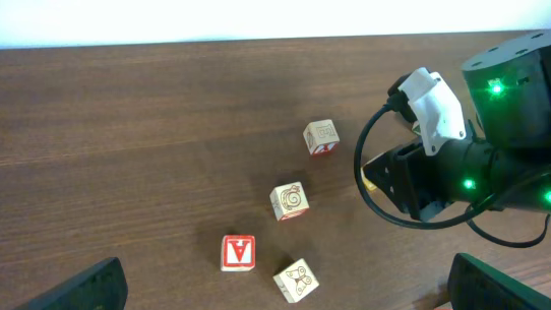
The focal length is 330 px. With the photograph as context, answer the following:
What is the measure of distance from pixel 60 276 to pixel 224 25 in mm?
343

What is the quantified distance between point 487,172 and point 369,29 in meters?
0.36

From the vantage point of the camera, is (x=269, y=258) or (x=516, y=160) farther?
(x=269, y=258)

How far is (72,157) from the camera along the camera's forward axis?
353 millimetres

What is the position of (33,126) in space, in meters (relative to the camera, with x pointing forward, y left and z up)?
(0.358, 0.257, 0.030)

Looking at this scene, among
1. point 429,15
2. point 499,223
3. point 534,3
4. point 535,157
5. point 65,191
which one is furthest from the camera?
point 534,3

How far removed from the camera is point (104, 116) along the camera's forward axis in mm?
380

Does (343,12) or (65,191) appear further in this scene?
(343,12)

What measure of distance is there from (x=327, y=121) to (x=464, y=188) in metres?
0.18

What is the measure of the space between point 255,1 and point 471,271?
41.7 cm

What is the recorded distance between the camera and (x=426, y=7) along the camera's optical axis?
0.52m

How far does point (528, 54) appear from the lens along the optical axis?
186 millimetres

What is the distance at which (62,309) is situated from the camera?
2.78 inches

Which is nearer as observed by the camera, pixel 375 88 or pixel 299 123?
pixel 299 123

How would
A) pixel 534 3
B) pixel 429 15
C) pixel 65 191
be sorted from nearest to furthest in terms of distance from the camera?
pixel 65 191 → pixel 429 15 → pixel 534 3

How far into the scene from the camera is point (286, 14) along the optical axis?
0.46 metres

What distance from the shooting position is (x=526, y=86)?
192mm

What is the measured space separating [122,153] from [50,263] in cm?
12.3

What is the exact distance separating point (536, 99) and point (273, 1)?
13.09 inches

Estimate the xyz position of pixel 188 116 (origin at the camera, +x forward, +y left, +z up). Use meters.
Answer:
(0.403, 0.104, 0.047)

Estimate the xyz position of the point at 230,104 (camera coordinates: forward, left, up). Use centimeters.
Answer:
(42.3, 5.7, 6.5)

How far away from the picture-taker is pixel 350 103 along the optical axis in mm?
466

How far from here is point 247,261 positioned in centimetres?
31.4
